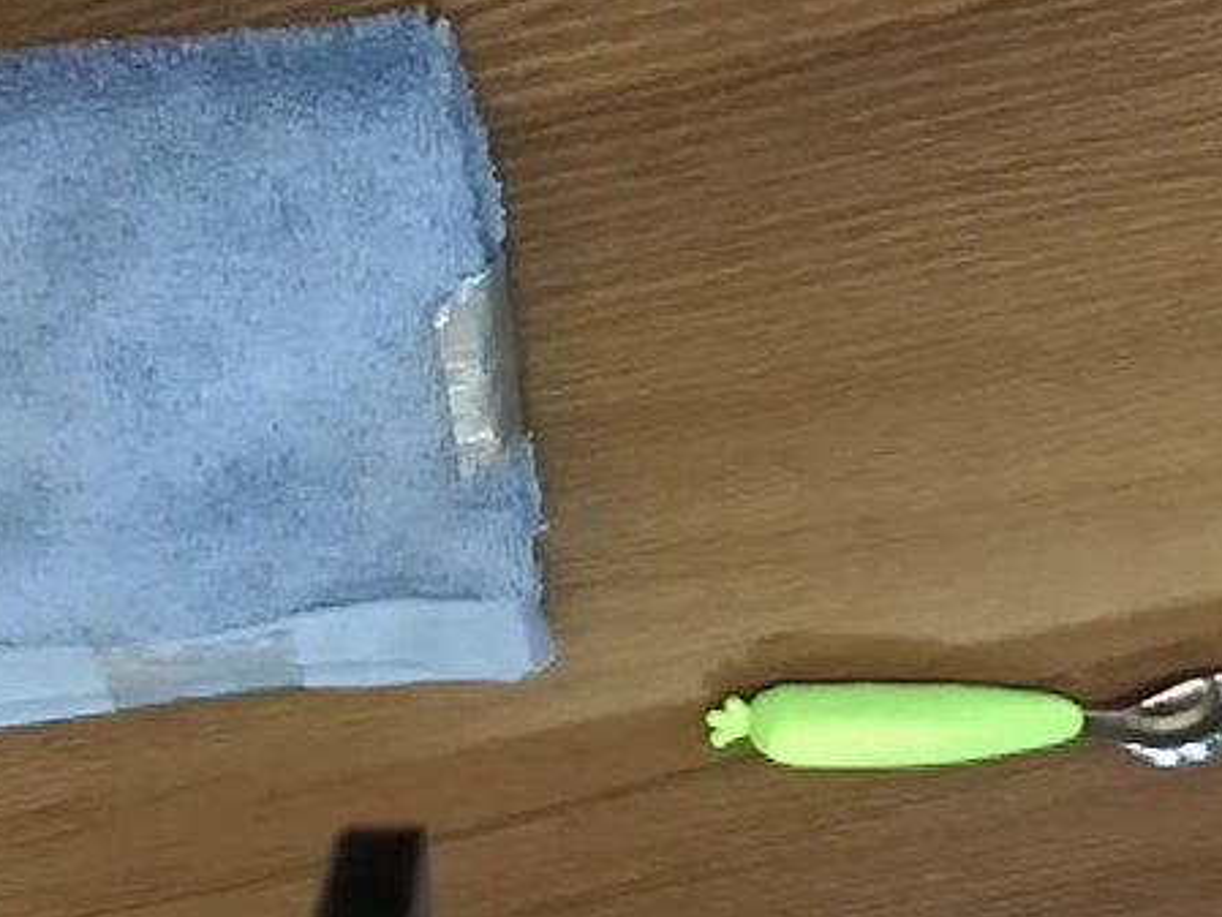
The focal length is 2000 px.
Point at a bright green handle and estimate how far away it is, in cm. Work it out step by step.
Position in the image: (809, 722)
Edges: (708, 726), (1081, 726)
Size in pixels = 1081 - 708 = 373 px
Physical size ≈ 10.1 cm
Distance = focal length · physical size / size in pixels = 2000 · 10.1 / 373 = 54.2 cm
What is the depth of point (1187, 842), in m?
0.581
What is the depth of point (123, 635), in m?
0.506
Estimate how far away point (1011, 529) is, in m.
0.515
